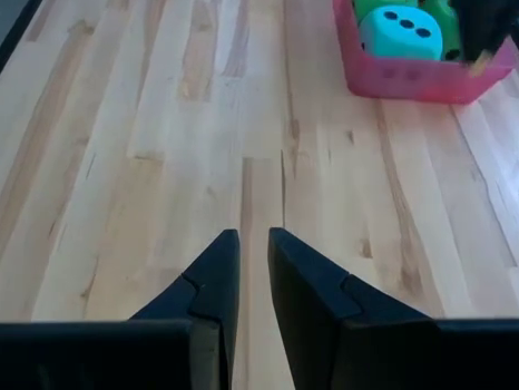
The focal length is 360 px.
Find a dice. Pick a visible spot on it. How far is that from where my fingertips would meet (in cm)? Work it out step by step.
Where the fingertips would meet: pixel (260, 249), depth ≈ 10.9 cm
Dice: pixel (399, 29), depth ≈ 41.4 cm
Ahead = object depth − fingertip depth = 41.4 − 10.9 = 30.5 cm
Right of the fingertips ≈ 19.0 cm
Down from the fingertips ≈ -19.9 cm
Straight-line distance = √(ahead² + right² + down²) = √(30.5² + 19.0² + (-19.9)²) = 41.1 cm
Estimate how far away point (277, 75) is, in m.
0.49
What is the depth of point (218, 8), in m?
0.56
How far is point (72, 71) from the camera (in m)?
0.47
